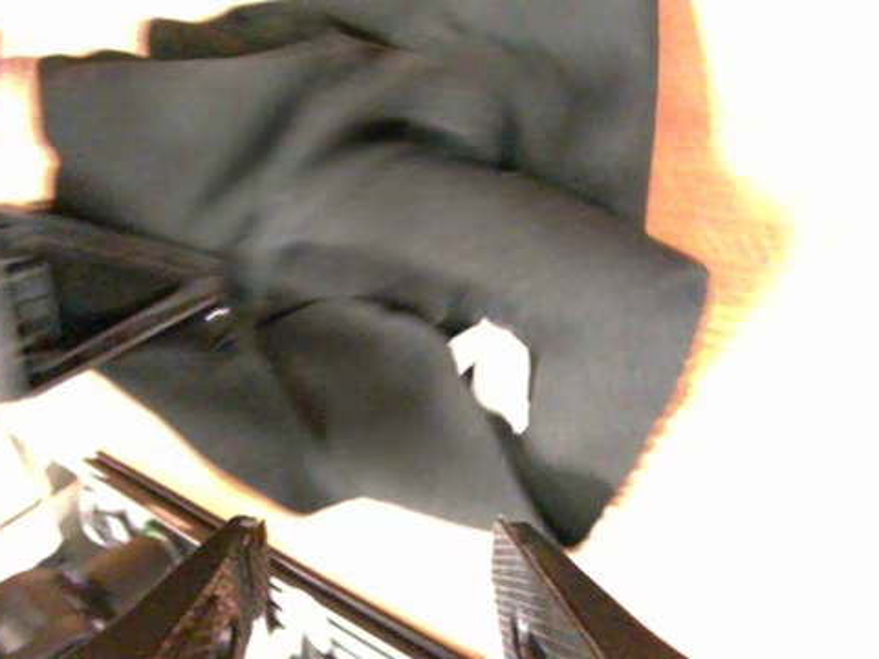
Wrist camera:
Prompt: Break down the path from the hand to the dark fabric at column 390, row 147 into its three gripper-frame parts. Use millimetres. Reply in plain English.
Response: Move the gripper 3 millimeters right, 43 millimeters up and 135 millimeters forward.

